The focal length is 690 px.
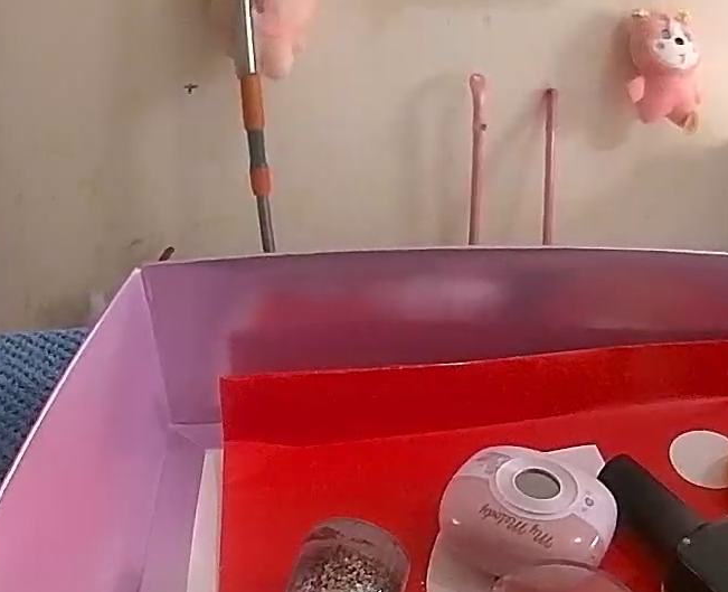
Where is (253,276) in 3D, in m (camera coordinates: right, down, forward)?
(-0.039, -0.007, 0.240)

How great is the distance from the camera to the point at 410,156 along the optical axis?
1.324 meters

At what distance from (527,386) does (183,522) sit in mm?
133

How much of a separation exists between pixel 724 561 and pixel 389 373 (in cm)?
12.9

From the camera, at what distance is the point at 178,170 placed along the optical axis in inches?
51.38

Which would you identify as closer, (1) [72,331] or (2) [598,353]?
(2) [598,353]

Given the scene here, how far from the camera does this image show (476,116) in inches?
49.69

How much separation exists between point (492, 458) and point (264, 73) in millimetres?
1065

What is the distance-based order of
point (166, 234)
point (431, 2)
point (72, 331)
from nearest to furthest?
point (72, 331), point (431, 2), point (166, 234)

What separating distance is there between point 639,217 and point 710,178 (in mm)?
197

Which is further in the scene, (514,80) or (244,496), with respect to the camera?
(514,80)

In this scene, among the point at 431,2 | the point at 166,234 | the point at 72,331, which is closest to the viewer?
the point at 72,331

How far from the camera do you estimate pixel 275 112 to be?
1272 mm

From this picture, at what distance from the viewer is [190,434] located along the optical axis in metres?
0.253

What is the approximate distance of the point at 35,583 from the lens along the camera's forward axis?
0.129m

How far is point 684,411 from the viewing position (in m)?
0.258

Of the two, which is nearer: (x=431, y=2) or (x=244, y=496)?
(x=244, y=496)

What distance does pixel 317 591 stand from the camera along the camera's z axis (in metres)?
0.158

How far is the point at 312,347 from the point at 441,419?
54 millimetres

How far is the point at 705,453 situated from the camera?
9.32 inches

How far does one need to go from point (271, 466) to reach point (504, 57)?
118.3 centimetres

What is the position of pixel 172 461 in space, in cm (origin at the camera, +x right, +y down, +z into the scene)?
(-7.0, 5.8, 24.0)

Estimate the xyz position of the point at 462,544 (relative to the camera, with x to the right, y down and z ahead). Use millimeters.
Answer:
(28, 71, 187)
